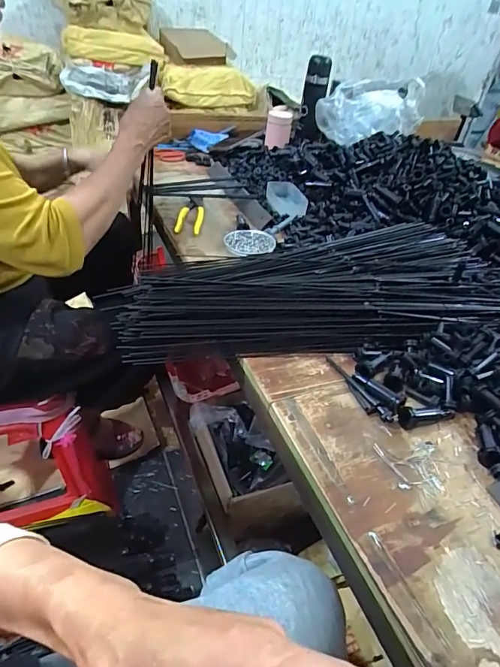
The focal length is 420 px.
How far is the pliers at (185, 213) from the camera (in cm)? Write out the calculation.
Edges: (191, 197), (179, 233)
Actual span parallel to the image plane ≈ 7.6 cm
Span in pixels = √((191 − 179)² + (233 − 197)²) = 38 px
Depth = focal length × actual span ÷ span in pixels = 420 × 7.6 ÷ 38 = 84.0 cm
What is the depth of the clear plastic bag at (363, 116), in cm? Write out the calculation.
Edges: (315, 110), (424, 96)
Actual span parallel to the image plane ≈ 29.3 cm
Span in pixels = √((424 − 315)² + (110 − 96)²) = 110 px
Depth = focal length × actual span ÷ span in pixels = 420 × 29.3 ÷ 110 = 111.9 cm
